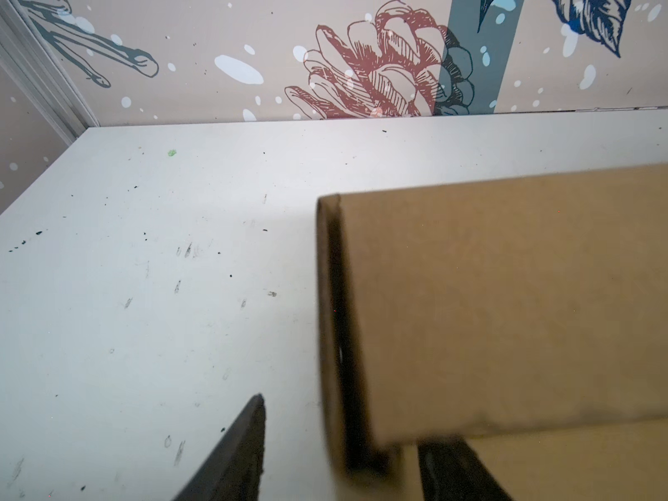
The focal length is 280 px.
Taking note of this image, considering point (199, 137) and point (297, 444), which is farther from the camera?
point (199, 137)

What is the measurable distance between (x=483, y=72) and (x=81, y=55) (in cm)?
55.4

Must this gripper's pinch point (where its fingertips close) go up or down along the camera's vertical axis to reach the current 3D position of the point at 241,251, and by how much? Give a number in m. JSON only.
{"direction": "up", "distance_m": 0.048}

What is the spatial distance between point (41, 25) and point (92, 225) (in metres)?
0.285

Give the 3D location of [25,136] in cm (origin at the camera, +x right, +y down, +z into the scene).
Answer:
(-42.7, -14.7, 39.1)

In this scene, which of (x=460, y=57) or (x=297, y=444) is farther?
(x=460, y=57)

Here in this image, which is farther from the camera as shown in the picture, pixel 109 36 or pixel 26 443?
pixel 109 36

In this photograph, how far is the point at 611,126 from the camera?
1.121 ft

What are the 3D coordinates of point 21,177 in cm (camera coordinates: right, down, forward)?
(-42.8, -9.3, 38.9)

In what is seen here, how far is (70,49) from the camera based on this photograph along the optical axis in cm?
38.2

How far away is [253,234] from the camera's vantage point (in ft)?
0.907

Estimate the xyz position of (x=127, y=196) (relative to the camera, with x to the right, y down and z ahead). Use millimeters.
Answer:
(-235, -58, 323)

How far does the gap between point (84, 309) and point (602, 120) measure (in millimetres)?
597

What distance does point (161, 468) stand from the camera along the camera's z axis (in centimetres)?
17.2

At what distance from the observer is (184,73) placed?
0.398 m

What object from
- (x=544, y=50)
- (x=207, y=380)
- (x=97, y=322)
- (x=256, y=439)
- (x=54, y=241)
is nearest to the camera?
(x=256, y=439)

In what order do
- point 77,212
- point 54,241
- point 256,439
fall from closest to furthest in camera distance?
1. point 256,439
2. point 54,241
3. point 77,212

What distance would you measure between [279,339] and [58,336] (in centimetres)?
17.8

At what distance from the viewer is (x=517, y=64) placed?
37.0 cm

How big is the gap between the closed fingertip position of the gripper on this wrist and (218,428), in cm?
12.7

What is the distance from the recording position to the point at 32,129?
40.0 centimetres

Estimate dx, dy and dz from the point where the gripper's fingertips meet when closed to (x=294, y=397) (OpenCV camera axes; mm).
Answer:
(-27, 42, 95)

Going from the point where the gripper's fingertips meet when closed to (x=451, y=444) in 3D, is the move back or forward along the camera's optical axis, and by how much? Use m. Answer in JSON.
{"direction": "back", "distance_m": 0.024}

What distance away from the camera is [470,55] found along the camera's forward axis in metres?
0.366

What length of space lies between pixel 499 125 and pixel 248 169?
0.323 metres

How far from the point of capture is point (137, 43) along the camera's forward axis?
375 millimetres

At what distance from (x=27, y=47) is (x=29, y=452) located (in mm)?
462
